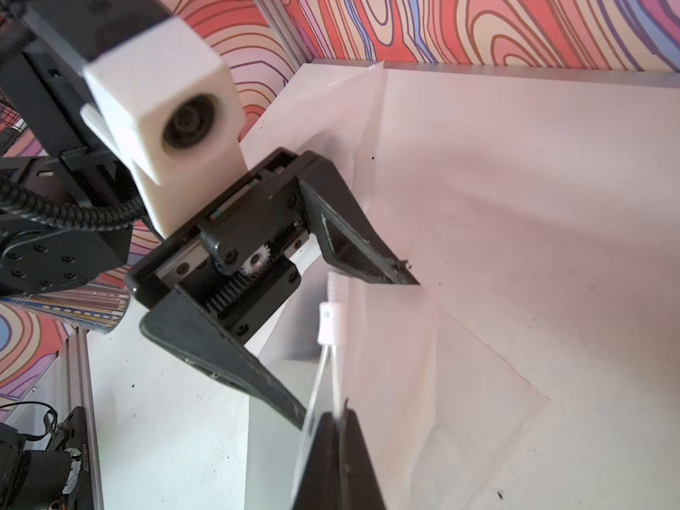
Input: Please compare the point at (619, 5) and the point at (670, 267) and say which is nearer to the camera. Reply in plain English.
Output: Pretty sure it's the point at (670, 267).
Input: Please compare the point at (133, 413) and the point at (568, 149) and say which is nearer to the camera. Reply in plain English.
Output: Pretty sure it's the point at (568, 149).
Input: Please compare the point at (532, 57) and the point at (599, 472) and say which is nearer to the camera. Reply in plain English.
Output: Pretty sure it's the point at (599, 472).
